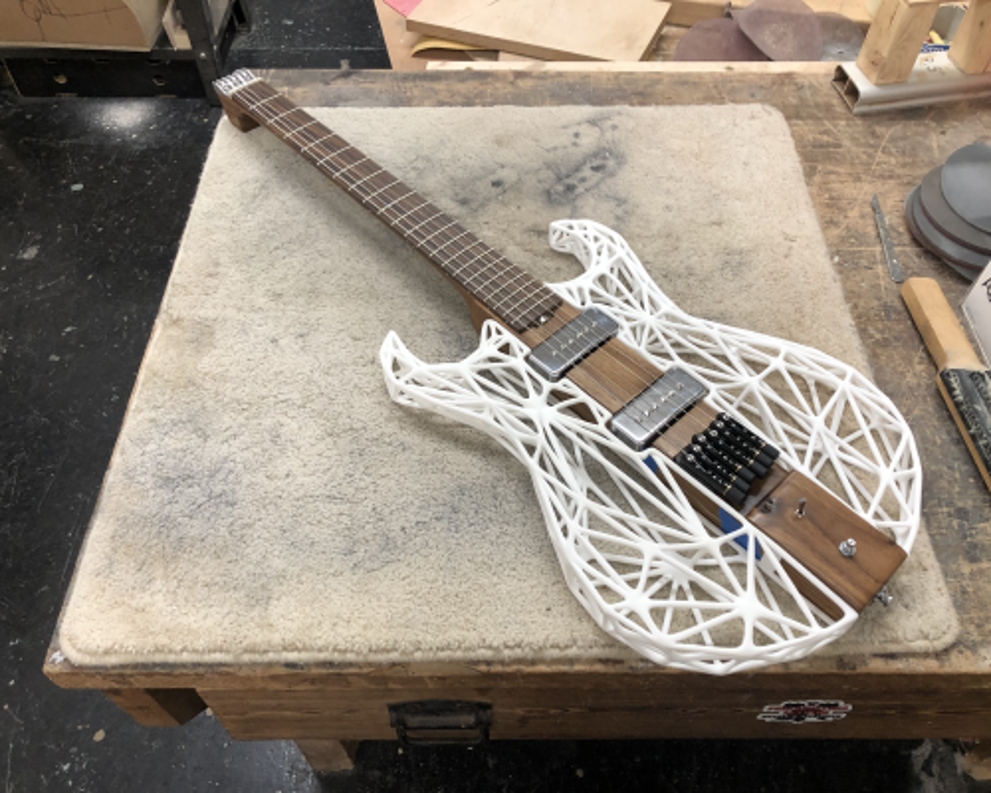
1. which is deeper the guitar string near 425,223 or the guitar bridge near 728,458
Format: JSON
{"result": "guitar string"}
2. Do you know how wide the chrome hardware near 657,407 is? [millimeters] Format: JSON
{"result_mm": 35}
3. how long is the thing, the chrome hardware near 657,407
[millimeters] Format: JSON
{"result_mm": 83}
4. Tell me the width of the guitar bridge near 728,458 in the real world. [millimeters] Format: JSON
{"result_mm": 73}
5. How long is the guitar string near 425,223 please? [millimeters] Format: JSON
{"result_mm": 634}
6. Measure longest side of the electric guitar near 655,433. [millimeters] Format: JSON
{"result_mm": 718}
